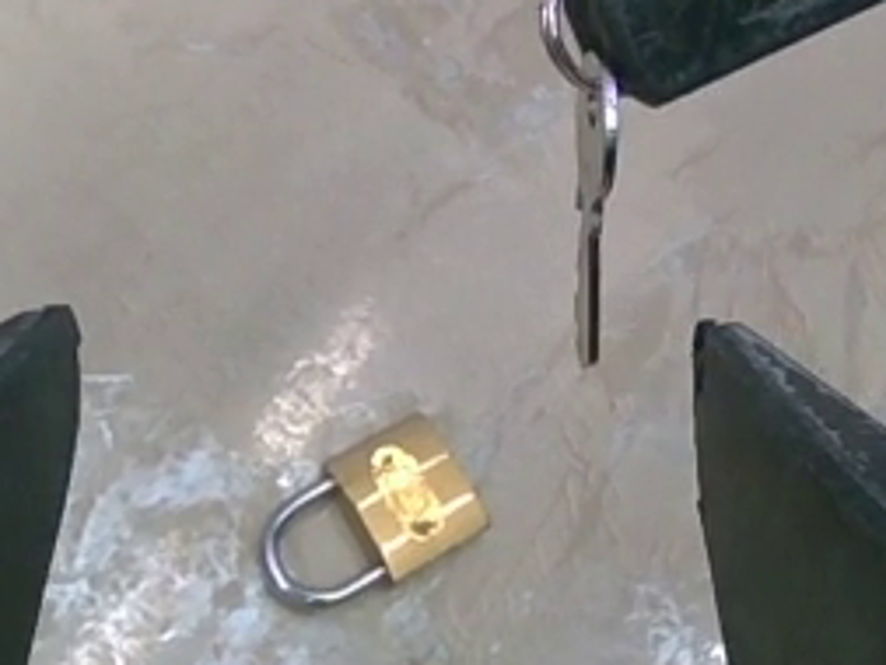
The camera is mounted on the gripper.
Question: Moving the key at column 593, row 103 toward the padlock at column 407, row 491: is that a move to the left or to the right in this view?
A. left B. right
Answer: A. left

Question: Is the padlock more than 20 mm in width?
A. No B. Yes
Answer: B. Yes

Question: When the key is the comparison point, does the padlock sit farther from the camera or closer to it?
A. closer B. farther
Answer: B. farther

